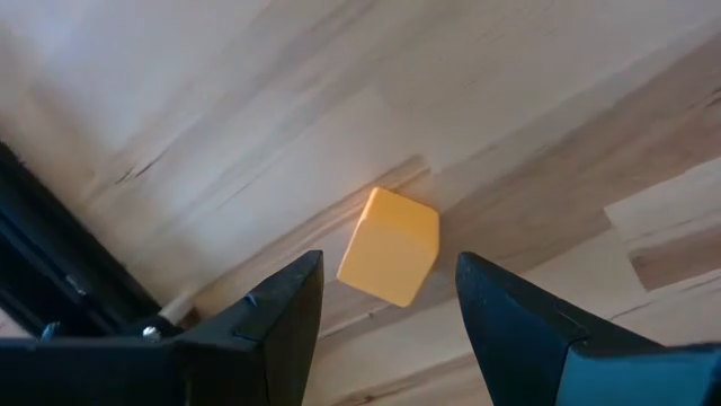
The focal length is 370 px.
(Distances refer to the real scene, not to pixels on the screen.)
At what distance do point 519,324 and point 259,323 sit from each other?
2.00 inches

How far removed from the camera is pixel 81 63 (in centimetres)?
14.8

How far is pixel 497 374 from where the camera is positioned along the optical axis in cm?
8.3

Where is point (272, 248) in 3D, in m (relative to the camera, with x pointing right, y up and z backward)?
(-0.042, -0.019, -0.168)

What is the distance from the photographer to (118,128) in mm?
157

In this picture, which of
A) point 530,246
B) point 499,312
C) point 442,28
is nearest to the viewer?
point 499,312

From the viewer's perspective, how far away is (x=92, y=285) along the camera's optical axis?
0.183 metres

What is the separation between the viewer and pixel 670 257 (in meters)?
0.134

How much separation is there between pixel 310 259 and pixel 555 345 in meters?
0.059

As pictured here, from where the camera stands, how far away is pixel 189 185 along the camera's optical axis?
16.2 centimetres

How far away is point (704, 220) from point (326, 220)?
13.9cm

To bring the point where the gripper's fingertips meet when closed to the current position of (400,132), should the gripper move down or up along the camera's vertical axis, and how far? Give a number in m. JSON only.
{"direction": "up", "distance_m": 0.046}

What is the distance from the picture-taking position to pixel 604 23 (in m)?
0.109

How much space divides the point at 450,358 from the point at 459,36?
14.0 centimetres

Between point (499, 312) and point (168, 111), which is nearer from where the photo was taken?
point (499, 312)

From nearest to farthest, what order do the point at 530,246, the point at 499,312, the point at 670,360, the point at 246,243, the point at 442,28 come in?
the point at 670,360 → the point at 499,312 → the point at 442,28 → the point at 530,246 → the point at 246,243

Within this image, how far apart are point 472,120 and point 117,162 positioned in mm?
155

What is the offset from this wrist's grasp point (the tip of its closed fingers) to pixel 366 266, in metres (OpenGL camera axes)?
(-0.009, -0.002, -0.018)

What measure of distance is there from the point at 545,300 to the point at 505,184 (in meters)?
0.068

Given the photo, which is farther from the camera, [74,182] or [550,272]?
[74,182]

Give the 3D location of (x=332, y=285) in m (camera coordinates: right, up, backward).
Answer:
(-0.014, -0.037, -0.170)

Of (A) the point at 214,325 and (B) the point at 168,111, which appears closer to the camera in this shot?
(A) the point at 214,325

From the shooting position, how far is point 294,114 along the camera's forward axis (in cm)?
14.0

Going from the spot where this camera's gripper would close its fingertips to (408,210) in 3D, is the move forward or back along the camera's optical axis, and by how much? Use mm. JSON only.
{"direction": "forward", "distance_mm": 26}

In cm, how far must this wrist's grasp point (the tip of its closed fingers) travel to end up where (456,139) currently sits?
5.4

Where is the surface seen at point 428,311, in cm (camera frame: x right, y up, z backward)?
(3.0, -4.8, -16.5)

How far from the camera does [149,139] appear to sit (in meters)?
0.157
